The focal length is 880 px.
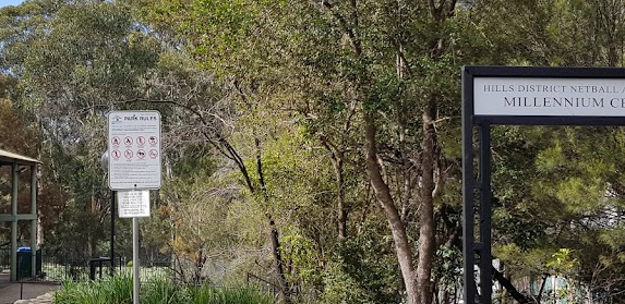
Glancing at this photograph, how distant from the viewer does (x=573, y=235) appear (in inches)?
530

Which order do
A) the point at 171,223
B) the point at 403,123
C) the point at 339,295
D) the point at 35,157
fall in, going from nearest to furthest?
the point at 403,123
the point at 339,295
the point at 171,223
the point at 35,157

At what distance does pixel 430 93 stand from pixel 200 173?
17.7 meters

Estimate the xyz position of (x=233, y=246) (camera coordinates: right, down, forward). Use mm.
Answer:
(-2142, 2587, 23912)

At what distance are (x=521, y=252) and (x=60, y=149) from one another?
34.4 metres

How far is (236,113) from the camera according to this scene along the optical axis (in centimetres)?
2326

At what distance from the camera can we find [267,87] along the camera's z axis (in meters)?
15.6

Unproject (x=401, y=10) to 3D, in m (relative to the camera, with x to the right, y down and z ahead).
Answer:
(1.42, -2.26, 14.21)

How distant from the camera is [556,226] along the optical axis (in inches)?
544

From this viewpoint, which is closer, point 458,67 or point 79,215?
point 458,67

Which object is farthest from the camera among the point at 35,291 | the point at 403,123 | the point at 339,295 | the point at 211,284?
the point at 35,291

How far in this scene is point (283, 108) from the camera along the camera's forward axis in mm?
16564

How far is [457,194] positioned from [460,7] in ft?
10.7

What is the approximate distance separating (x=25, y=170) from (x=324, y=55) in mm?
33456

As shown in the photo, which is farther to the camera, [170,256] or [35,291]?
[170,256]

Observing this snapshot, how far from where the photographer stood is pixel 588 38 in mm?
13757

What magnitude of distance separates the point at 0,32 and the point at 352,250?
37889mm

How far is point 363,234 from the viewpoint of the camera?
1869cm

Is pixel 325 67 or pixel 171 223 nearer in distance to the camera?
pixel 325 67

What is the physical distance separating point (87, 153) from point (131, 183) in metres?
33.5

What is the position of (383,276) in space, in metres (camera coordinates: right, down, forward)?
(1.44, 2.54, 18.08)

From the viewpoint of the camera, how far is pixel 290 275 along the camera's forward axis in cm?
2092

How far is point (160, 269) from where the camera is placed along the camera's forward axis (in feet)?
45.1
